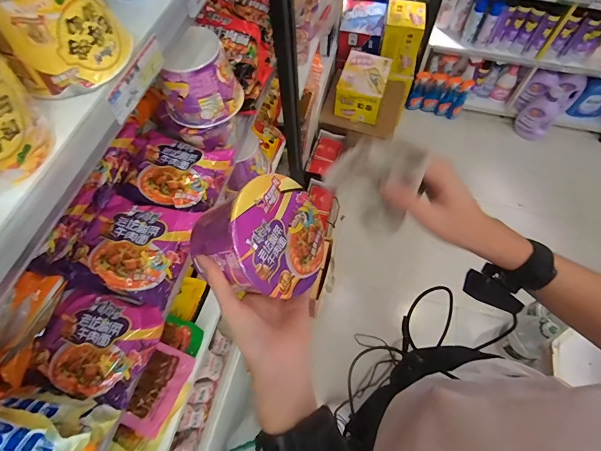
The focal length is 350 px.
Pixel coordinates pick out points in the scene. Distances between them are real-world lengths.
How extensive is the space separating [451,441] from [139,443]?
65.3cm

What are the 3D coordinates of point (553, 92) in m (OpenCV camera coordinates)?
(1.312, -0.687, 1.721)

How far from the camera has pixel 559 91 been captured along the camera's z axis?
5.607 ft

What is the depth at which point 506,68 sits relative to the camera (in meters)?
1.777

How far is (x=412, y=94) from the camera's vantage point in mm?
2023

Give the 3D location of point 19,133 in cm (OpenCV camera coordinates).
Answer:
(-23.1, -7.7, 30.0)

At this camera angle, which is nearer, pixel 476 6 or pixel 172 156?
pixel 172 156

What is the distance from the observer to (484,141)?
1.958 metres

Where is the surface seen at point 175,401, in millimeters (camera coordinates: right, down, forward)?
(-260, 369, 782)

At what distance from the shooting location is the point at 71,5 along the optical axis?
32.2cm

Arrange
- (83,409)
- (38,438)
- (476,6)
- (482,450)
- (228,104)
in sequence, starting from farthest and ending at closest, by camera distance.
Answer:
(476,6), (228,104), (83,409), (38,438), (482,450)

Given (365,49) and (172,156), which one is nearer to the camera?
(172,156)

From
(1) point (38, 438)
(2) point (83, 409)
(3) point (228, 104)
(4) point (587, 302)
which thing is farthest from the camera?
(3) point (228, 104)

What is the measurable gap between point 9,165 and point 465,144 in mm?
2072

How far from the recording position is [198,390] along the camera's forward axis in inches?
39.65

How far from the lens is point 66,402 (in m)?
0.466

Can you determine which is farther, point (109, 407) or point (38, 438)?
point (109, 407)

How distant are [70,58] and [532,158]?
2.189 meters

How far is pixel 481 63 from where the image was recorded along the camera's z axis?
1722 millimetres

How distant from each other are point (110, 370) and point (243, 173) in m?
0.488

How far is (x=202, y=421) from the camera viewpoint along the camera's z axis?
1.000 m

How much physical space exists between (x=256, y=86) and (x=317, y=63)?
28.19 inches

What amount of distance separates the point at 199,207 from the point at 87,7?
0.313 m
